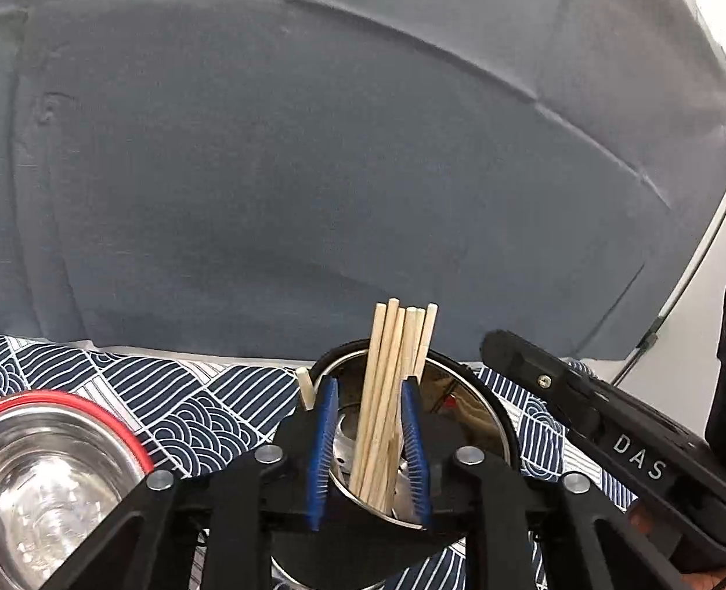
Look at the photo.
Checking: how far is the surface at (284,517) from my camera right now? Give it in cm. Tell me briefly. Estimated at 6.4 cm.
Is it the case that the surface at (338,362) lies farther from the camera than the surface at (147,490)? Yes
What's the depth of the surface at (485,506) in this frame? Give it in cm. Answer in a sentence. I'd say 6.0 cm.
I need to know: is the surface at (262,113) over 9 cm from the camera? Yes
The surface at (262,113) and the surface at (485,506): distance? Give it in cm. Answer in a sentence. I get 23.4 cm.
Determine whether the surface at (87,189) or the surface at (296,4) is closer to the camera. Answer in a sentence. It looks like the surface at (296,4) is nearer.
